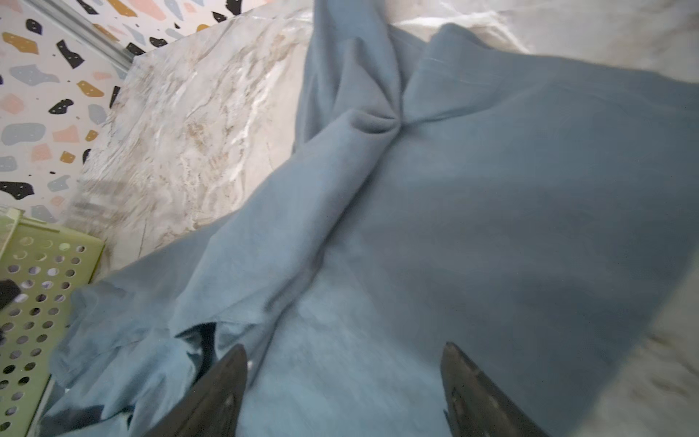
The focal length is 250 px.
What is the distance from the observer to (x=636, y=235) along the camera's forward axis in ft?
0.364

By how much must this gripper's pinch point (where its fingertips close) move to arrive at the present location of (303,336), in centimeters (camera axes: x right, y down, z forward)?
(-2.8, 2.8, 7.6)

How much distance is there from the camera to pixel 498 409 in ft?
0.207

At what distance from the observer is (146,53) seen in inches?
20.15

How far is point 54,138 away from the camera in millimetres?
498

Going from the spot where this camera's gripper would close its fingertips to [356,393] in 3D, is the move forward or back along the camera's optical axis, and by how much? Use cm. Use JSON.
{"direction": "forward", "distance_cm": 4.9}

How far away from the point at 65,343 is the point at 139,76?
455 mm

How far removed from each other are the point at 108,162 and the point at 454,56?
557 mm

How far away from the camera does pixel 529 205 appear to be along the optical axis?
0.132 meters

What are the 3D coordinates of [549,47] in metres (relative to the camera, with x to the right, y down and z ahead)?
(0.127, -0.098, 0.152)

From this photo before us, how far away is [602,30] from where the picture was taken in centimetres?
14.2

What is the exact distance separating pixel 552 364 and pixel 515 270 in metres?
0.040

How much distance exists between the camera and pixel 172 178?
12.40 inches

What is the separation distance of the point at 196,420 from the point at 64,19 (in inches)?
30.14

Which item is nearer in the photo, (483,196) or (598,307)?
(598,307)

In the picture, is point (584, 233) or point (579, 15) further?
point (579, 15)

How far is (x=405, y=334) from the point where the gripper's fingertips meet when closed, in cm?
6.1

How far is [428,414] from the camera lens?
125 millimetres

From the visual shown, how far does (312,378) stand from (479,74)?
22.0 centimetres

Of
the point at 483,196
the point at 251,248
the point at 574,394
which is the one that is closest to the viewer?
the point at 574,394

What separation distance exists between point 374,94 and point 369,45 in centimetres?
5.7

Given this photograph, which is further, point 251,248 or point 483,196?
point 251,248

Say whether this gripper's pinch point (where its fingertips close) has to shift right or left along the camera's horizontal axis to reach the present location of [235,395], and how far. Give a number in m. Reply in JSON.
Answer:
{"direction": "left", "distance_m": 0.037}

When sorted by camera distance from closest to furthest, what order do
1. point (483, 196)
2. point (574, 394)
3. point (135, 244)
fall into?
1. point (574, 394)
2. point (483, 196)
3. point (135, 244)

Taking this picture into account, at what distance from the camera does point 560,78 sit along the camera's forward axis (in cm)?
14.4

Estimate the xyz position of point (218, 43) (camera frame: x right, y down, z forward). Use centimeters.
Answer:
(-18.9, -24.3, 36.9)

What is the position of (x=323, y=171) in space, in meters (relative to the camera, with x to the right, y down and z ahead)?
(-0.013, -0.026, 0.152)
